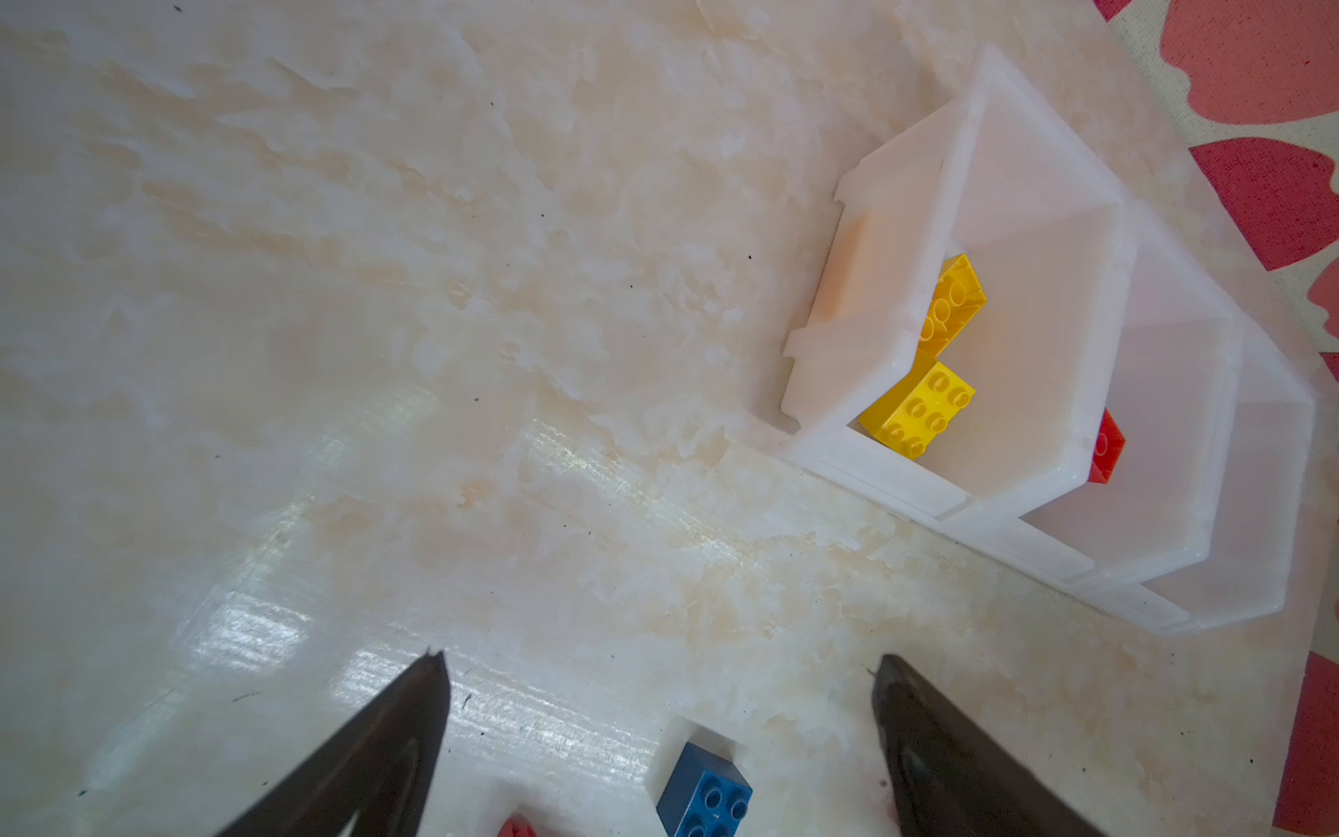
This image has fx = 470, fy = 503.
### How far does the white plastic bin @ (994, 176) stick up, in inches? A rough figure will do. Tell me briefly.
It stands 3 inches high.

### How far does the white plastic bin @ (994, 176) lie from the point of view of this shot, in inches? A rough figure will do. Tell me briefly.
Roughly 10 inches from the viewpoint.

